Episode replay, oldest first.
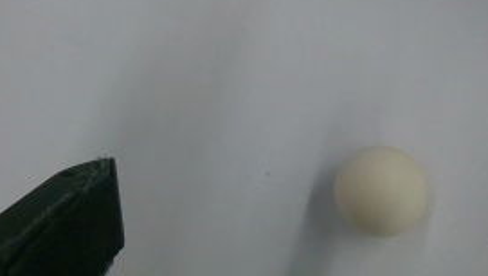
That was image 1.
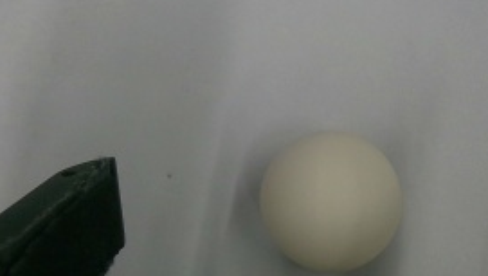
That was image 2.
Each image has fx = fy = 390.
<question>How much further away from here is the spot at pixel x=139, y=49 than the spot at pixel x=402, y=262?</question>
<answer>Depth difference is 23mm.</answer>
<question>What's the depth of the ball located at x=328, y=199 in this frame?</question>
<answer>The ball located at x=328, y=199 sits about 99mm away.</answer>
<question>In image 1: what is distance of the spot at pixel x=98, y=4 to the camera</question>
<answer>Estimated at 259mm.</answer>
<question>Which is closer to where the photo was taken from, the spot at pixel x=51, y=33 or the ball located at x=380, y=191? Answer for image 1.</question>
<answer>The ball located at x=380, y=191 is nearer the lens.</answer>
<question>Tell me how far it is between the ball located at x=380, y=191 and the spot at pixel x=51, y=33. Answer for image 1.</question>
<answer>Around 223mm.</answer>
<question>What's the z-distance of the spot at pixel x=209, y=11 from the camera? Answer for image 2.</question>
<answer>152mm or so.</answer>
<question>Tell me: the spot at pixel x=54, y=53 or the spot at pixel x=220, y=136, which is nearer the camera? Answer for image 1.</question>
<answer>The nearer one is the spot at pixel x=220, y=136.</answer>
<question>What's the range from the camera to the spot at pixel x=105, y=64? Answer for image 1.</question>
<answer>Approximately 245mm.</answer>
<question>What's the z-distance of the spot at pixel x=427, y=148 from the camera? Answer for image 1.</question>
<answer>The depth is 194mm.</answer>
